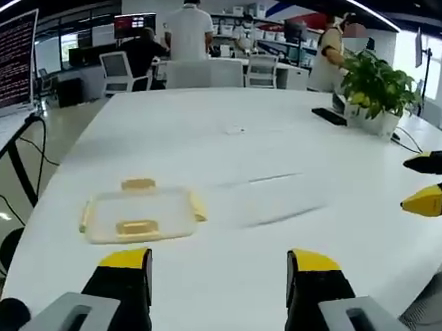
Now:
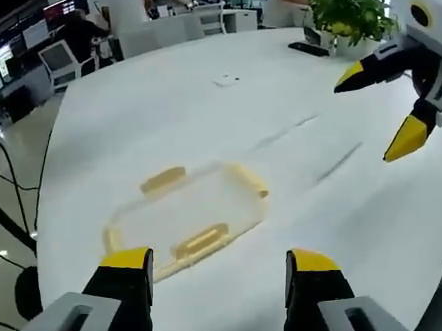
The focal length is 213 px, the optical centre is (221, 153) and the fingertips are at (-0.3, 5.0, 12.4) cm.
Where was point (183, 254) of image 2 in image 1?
[122, 231]
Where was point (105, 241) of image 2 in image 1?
[83, 213]
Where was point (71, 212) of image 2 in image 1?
[72, 186]
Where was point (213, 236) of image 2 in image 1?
[145, 227]
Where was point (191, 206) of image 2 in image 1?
[147, 208]
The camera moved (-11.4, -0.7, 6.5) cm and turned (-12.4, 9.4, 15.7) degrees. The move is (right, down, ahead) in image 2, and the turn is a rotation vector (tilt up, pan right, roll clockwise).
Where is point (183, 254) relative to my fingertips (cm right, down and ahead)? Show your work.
In image 1: (122, 231)
Lens distortion: too large to triangulate
Depth by eye: about 18.7 cm
Right of the camera: about -3.6 cm
Down from the camera: about 9.7 cm
From the fingertips = (right, down, depth) - fingertips = (-3.6, 9.7, 18.7) - (-0.3, 5.0, 12.4) = (-3.3, 4.7, 6.3) cm
Between the fingers? no
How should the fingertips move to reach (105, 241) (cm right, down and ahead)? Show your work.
In image 1: (83, 213)
Lens distortion: too large to triangulate
Depth by eye: about 21.6 cm
Right of the camera: about -14.2 cm
Down from the camera: about 10.7 cm
From the fingertips = (right, down, depth) - fingertips = (-14.2, 10.7, 21.6) - (-0.3, 5.0, 12.4) = (-13.9, 5.7, 9.2) cm
Between the fingers? no
